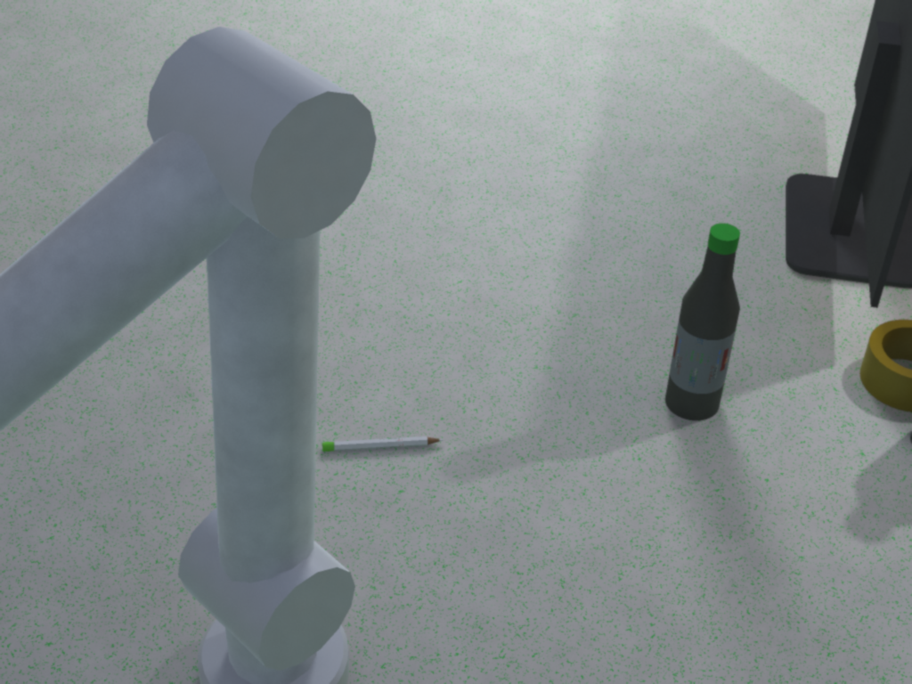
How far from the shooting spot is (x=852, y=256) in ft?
5.602

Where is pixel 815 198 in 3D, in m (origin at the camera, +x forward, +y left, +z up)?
(1.803, -0.474, 0.190)

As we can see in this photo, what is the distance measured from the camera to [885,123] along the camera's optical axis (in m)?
1.602

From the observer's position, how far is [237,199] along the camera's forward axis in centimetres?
84.0

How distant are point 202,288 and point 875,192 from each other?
31.60 inches

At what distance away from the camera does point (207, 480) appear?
1397mm

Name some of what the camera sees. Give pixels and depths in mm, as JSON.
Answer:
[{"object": "pencil", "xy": [378, 443], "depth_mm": 1433}]

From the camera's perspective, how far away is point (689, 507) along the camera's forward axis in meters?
1.389

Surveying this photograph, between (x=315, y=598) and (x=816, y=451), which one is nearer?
(x=315, y=598)

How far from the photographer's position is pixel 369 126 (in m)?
0.865

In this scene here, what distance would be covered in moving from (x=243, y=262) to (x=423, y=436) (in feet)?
1.894

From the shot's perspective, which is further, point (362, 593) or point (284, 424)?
point (362, 593)

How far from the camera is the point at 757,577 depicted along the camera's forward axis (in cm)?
132.1

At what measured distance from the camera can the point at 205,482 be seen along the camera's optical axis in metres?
1.395

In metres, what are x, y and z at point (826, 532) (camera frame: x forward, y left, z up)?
(1.369, -0.370, -0.190)

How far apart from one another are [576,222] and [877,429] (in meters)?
0.480

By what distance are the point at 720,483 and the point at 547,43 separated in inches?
37.17

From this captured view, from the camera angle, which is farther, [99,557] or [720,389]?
[720,389]
